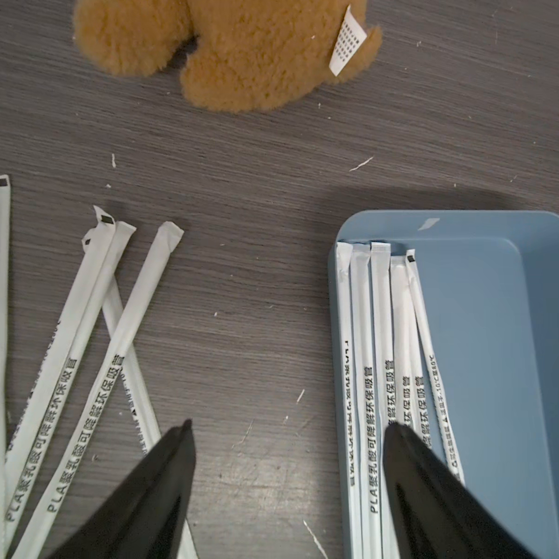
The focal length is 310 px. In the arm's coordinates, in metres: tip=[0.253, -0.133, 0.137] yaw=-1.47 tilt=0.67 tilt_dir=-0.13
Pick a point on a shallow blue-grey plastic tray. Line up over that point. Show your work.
Shallow blue-grey plastic tray: pixel (500, 266)
Spot straight below the gripper: (248, 383)
Error right in the picture ≈ 0.203 m
Error up in the picture ≈ 0.081 m
Picture right, in the arm's axes = (cos(yaw), sin(yaw)) = (cos(-1.47), sin(-1.47)) = (0.101, -0.995)
Picture up, in the arm's axes = (-sin(yaw), cos(yaw)) = (0.995, 0.101)
Move = error right × picture right + error up × picture up = 0.203 × (0.101, -0.995) + 0.081 × (0.995, 0.101) = (0.101, -0.194) m
Goal = tip + move = (0.253, -0.133) + (0.101, -0.194) = (0.354, -0.327) m
Length of the move = √(0.101² + (-0.194)²) = 0.219 m
Lined up before moving (within 0.02 m)? 0.219 ≥ 0.02, so no
